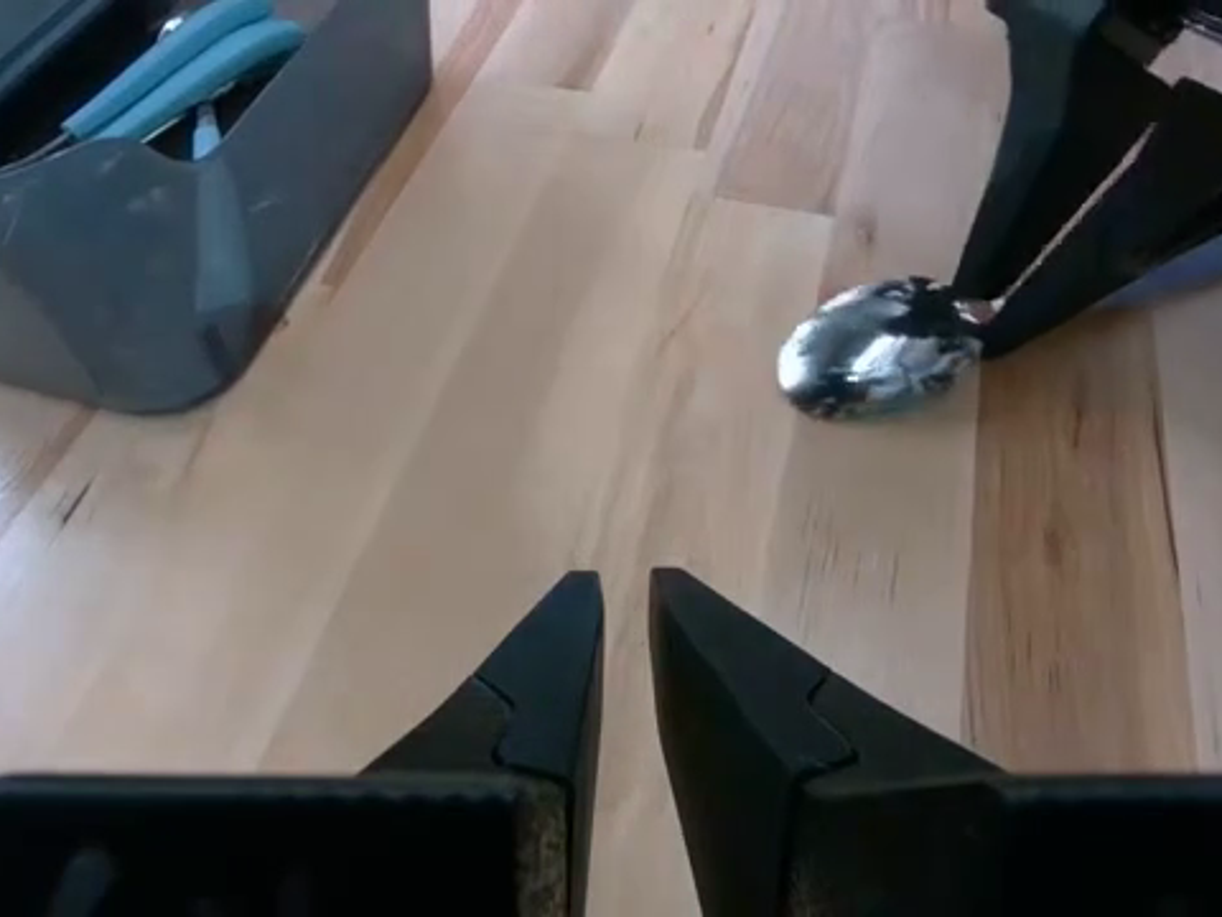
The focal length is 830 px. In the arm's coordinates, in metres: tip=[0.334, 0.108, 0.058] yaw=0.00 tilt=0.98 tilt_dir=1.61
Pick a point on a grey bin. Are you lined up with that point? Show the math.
Grey bin: pixel (126, 255)
Going straight down, the gripper lands at: (629, 765)
Error right in the picture ≈ -0.104 m
Error up in the picture ≈ 0.093 m
Picture right, in the arm's axes = (cos(yaw), sin(yaw)) = (cos(0.00), sin(0.00)) = (1.000, 0.000)
Picture up, in the arm's axes = (-sin(yaw), cos(yaw)) = (0.000, 1.000)
Move = error right × picture right + error up × picture up = -0.104 × (1.000, 0.000) + 0.093 × (0.000, 1.000) = (-0.104, 0.093) m
New position = tip + move = (0.334, 0.108) + (-0.104, 0.093) = (0.230, 0.201) m
Length of the move = √((-0.104)² + 0.093²) = 0.140 m
Lined up (within 0.02 m)? 0.140 ≥ 0.02, so no
